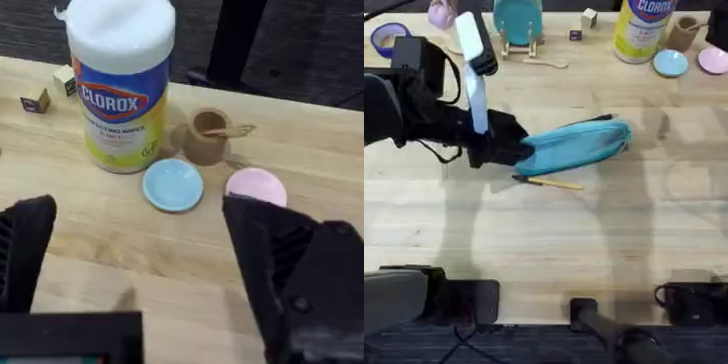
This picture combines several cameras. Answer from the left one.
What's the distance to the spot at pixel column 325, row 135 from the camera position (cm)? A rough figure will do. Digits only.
58

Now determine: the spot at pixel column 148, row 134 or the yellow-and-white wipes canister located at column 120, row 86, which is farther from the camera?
spot at pixel column 148, row 134

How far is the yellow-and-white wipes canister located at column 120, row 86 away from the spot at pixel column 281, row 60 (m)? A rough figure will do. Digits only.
1.80

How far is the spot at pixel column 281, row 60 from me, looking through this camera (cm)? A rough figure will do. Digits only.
198

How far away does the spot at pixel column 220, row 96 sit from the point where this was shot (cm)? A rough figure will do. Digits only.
60

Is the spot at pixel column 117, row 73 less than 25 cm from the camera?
no

